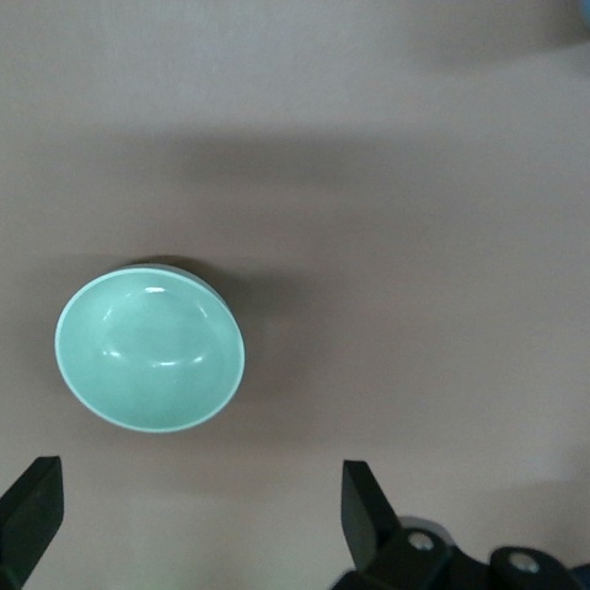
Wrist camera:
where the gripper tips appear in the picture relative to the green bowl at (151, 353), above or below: below
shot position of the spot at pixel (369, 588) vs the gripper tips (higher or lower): lower
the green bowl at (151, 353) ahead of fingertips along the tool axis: 9.0 inches
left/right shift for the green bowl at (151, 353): 2.3 inches left
